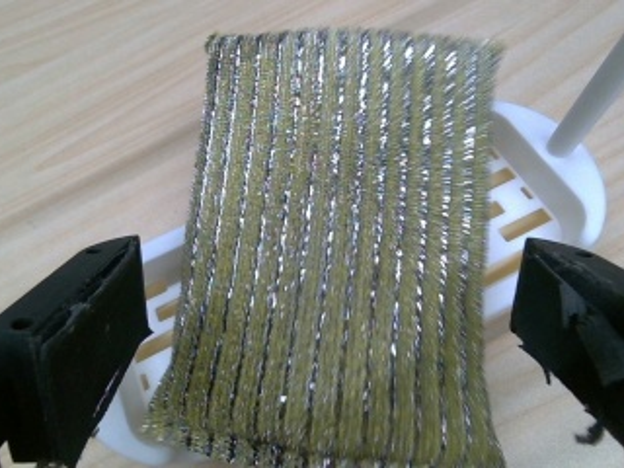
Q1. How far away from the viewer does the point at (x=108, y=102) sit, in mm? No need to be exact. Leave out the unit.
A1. 188

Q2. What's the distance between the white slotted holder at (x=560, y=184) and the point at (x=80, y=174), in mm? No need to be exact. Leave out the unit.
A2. 178

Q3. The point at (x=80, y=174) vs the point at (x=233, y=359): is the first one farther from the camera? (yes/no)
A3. yes

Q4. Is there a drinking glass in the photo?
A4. No, there isn't one.

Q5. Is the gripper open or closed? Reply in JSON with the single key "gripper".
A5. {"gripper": "open"}

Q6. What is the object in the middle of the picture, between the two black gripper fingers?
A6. A striped scouring pad

